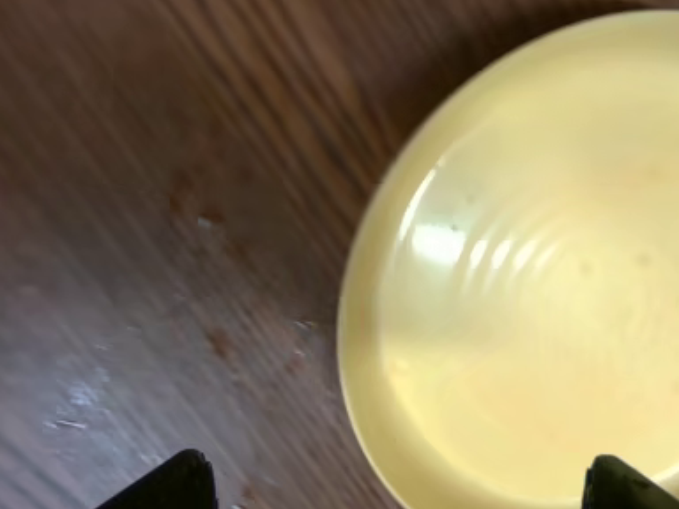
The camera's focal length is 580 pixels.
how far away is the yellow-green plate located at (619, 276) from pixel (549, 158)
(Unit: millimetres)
50
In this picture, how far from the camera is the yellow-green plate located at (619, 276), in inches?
7.6
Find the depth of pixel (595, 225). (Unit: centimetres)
18.8
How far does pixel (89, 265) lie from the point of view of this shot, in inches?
7.6
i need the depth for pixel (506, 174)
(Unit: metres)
0.185
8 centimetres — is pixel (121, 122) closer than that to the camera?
no
